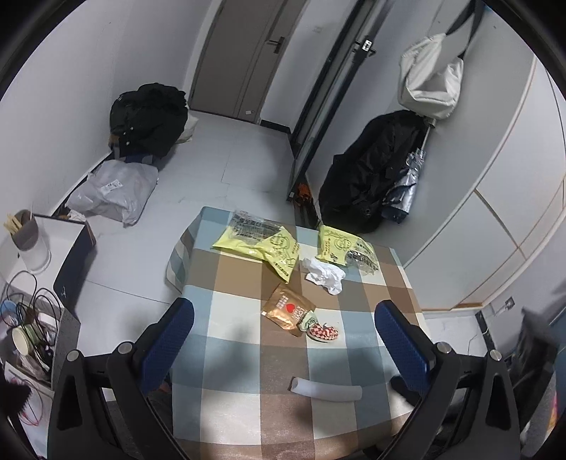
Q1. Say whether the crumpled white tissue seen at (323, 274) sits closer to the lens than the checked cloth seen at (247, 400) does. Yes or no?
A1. No.

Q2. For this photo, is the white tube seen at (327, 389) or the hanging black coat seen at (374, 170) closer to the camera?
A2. white tube

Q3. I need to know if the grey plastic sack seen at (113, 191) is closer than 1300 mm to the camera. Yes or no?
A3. Yes.

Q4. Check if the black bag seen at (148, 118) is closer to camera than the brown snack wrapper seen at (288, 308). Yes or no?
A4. No.

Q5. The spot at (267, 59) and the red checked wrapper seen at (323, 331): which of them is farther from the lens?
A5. spot at (267, 59)

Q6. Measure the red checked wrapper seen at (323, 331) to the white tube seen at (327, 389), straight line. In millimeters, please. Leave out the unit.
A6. 80

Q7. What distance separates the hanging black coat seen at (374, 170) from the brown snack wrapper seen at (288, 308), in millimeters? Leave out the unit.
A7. 459

